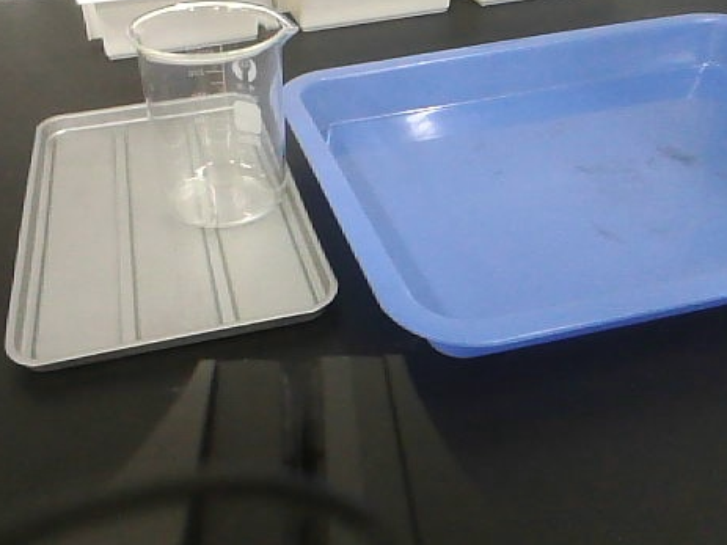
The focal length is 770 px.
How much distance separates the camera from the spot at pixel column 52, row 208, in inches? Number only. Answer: 16.8
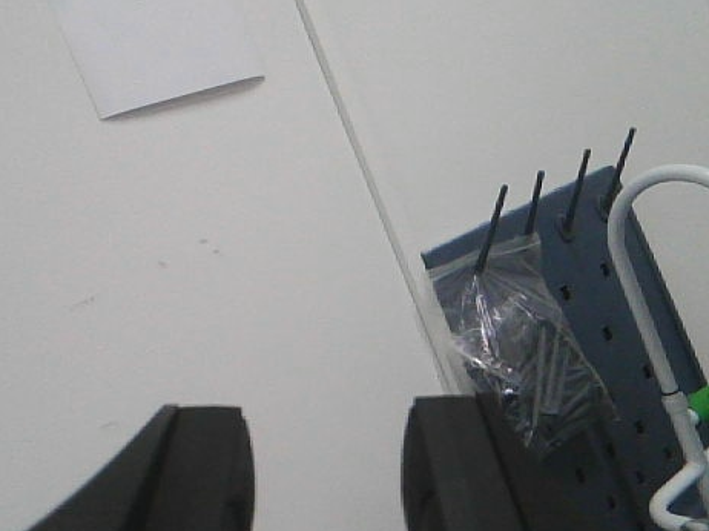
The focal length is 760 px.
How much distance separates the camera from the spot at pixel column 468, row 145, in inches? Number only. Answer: 41.6
